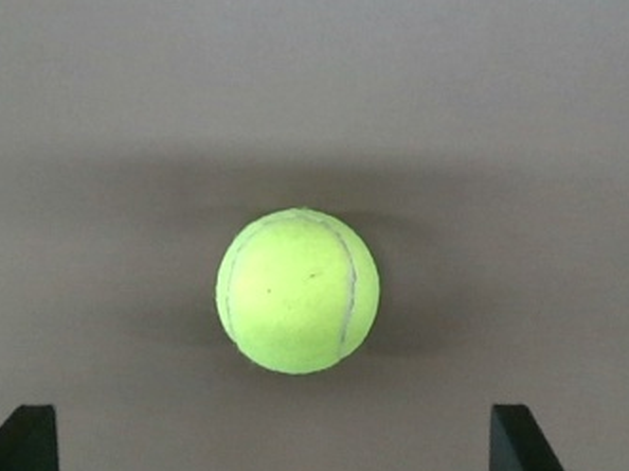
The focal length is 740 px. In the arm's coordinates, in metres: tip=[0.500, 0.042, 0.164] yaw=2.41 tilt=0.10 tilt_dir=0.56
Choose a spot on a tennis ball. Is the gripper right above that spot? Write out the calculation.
Tennis ball: at (298, 290)
Spot straight below the gripper: (303, 247)
Error right in the image ≈ -0.002 m
Error up in the image ≈ -0.014 m
Image right, in the arm's axes = (cos(yaw), sin(yaw)) = (cos(2.41), sin(2.41)) = (-0.744, 0.668)
Image up, in the arm's axes = (-sin(yaw), cos(yaw)) = (-0.668, -0.744)
Move = error right * image right + error up * image up = -0.002 * (-0.744, 0.668) + (-0.014) * (-0.668, -0.744) = (0.011, 0.009) m
Goal = tip + move = (0.500, 0.042) + (0.011, 0.009) = (0.511, 0.051) m
Length of the move = sqrt(0.011^2 + 0.009^2) = 0.014 m
Lined up (within 0.02 m)? 0.014 < 0.02, so yes
